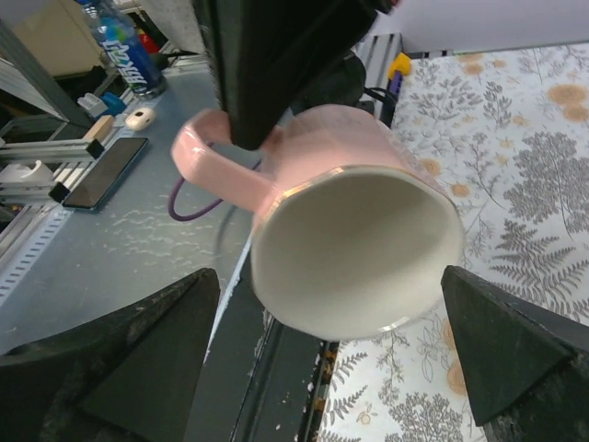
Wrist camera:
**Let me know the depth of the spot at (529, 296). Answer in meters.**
0.347

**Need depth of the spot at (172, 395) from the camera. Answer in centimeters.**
11.0

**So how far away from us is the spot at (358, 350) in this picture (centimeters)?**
37.1

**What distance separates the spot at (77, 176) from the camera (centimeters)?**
73.3

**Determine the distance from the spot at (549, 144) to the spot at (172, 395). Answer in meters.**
0.497

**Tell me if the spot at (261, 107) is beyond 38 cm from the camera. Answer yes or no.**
No

